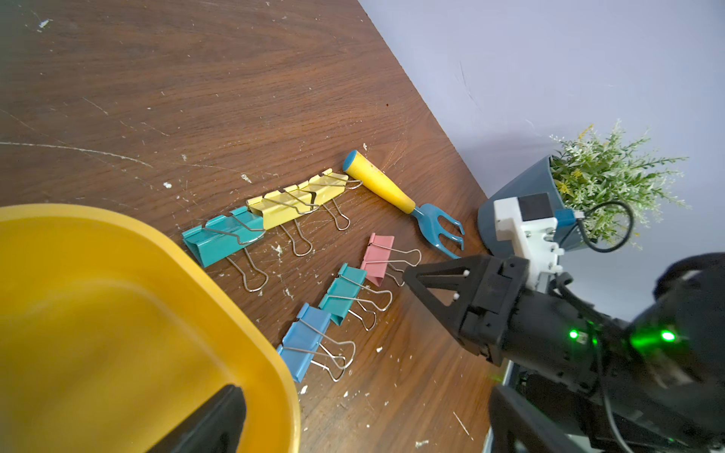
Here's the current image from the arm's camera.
Could you work out the distance between the table at pixel column 196, row 78 and the point at column 273, row 118? Measure in cm. Digits only.
Answer: 7.0
From where the camera sits, does the tray at pixel column 151, row 325 lie nearer than the fork at pixel column 378, row 184?
Answer: yes
The point at column 409, row 45 and the fork at pixel column 378, row 184: distance? Measure in cm. Digits only.
Answer: 33.4
I'd like the distance from the camera to the point at column 90, row 424. Measure in cm. Digits only.
Answer: 13.1
The table at pixel column 196, row 78 is how far from the camera? Measure in cm. Digits only.
Answer: 23.1
